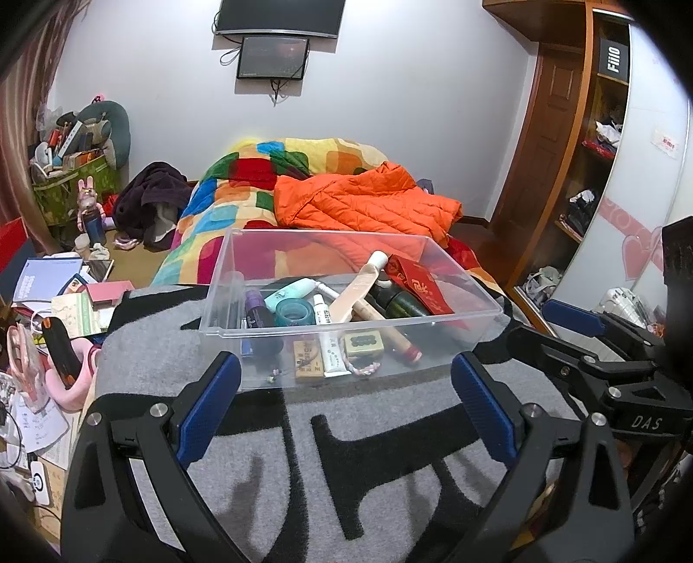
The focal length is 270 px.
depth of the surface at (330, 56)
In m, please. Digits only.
1.21

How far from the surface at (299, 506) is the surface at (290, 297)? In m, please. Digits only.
0.21

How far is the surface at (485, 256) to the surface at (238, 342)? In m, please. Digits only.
2.15

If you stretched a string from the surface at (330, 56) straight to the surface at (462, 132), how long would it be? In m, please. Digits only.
1.17

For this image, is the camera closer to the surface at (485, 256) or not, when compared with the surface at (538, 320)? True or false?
False.

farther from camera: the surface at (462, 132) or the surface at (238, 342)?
surface at (462, 132)

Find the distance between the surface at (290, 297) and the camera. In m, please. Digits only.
0.28

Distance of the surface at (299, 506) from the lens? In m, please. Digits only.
0.12

